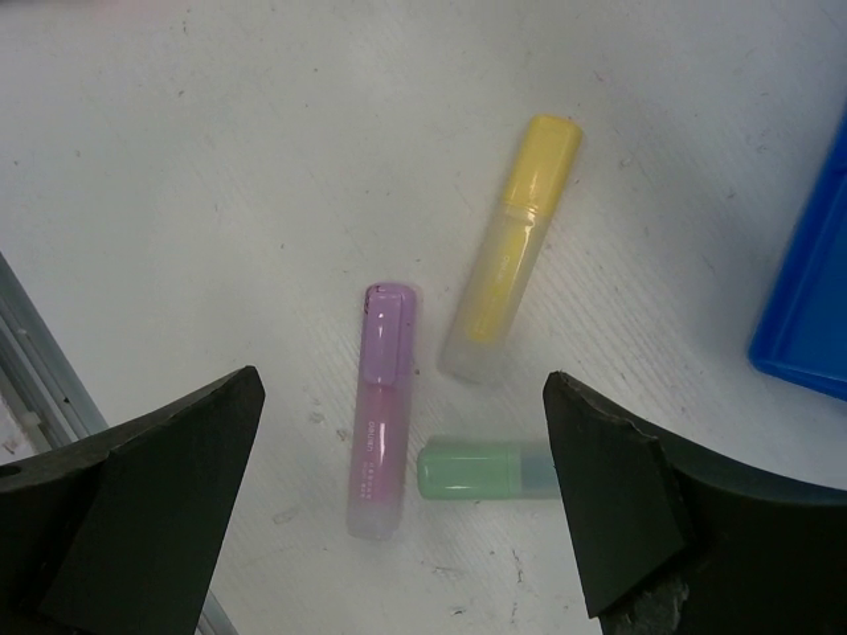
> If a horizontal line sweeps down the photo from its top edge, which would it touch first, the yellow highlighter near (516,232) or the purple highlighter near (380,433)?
the yellow highlighter
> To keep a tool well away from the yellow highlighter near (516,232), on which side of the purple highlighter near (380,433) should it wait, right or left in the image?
left
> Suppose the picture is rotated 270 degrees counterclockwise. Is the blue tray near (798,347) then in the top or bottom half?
bottom
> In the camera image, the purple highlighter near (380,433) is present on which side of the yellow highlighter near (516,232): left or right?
left
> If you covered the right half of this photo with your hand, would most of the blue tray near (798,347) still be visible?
no
